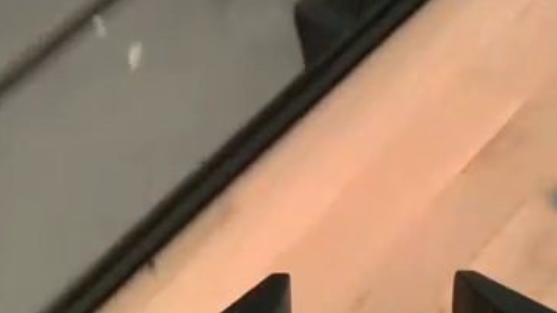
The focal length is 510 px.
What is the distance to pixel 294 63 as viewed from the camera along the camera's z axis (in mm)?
1431

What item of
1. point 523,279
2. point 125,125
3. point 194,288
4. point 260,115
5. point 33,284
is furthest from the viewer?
point 125,125

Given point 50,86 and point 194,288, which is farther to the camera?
point 50,86

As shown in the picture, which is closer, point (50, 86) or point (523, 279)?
point (523, 279)

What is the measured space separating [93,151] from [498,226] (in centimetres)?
127.6

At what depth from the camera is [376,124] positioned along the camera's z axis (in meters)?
0.370

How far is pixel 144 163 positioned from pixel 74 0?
62.5 cm

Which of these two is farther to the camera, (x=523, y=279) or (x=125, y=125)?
(x=125, y=125)

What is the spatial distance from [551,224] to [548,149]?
55 millimetres

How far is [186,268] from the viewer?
1.156ft

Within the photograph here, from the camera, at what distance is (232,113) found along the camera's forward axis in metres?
1.394

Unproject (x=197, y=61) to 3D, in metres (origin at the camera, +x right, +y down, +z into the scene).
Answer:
(-0.223, -0.264, 1.481)

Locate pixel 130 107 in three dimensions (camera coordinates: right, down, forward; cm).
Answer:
(-40.6, -13.4, 145.9)

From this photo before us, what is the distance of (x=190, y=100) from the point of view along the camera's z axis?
1435 millimetres

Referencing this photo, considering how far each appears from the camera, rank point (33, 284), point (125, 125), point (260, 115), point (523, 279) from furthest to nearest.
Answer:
1. point (125, 125)
2. point (33, 284)
3. point (260, 115)
4. point (523, 279)

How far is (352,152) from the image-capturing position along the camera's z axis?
1.198 feet

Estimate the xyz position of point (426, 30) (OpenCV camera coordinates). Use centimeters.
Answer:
(11.5, -9.8, 39.4)

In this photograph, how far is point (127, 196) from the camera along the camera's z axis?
134.9 centimetres

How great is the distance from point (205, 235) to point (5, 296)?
116.6cm

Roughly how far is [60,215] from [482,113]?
1247 millimetres

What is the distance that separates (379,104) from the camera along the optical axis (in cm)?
37.7

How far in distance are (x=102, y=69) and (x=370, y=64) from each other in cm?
128.8

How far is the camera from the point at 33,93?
60.51 inches
